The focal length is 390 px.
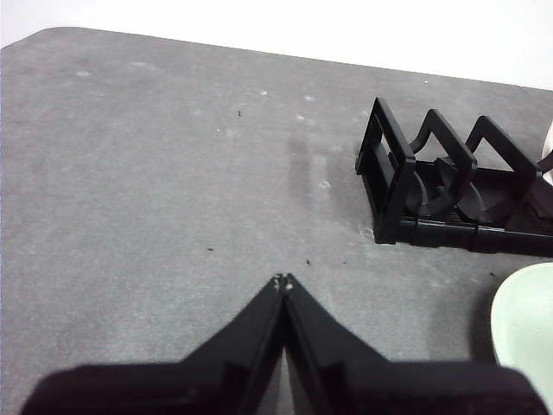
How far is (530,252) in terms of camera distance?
327 millimetres

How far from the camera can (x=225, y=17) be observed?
2.163ft

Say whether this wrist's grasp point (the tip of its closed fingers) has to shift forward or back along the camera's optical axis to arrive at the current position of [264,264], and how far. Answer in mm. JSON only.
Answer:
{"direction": "forward", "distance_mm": 145}

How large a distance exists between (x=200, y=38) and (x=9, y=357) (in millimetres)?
602

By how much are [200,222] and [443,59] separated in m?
0.611

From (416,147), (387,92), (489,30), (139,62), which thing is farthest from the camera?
(489,30)

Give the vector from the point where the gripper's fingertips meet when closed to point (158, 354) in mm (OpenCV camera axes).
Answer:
(-67, 53, 81)

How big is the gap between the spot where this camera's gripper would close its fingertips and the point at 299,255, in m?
0.158

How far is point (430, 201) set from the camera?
0.322 meters

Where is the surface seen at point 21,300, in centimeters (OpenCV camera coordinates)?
(-15.1, 5.3, 22.7)

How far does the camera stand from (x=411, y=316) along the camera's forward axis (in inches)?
10.27

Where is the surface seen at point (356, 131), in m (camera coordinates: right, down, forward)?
(0.089, -0.093, 0.479)

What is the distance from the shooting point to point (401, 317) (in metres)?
0.258

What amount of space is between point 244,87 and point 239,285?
0.355m

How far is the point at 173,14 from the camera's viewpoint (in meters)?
0.652

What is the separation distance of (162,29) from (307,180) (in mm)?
460

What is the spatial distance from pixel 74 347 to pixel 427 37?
0.710 metres

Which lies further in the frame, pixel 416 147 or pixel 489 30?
pixel 489 30

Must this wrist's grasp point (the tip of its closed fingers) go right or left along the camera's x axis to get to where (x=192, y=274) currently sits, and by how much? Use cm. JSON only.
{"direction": "left", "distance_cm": 6.0}

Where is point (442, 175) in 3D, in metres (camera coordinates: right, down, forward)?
(0.150, -0.031, 0.371)

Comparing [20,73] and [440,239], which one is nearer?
[440,239]

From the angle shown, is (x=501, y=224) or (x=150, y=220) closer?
(x=150, y=220)

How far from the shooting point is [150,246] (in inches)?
10.84

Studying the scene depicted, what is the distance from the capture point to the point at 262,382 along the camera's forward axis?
0.088 meters

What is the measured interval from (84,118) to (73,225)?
0.172 meters

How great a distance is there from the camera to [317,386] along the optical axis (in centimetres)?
7.4

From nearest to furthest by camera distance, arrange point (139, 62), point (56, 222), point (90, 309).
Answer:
point (90, 309), point (56, 222), point (139, 62)
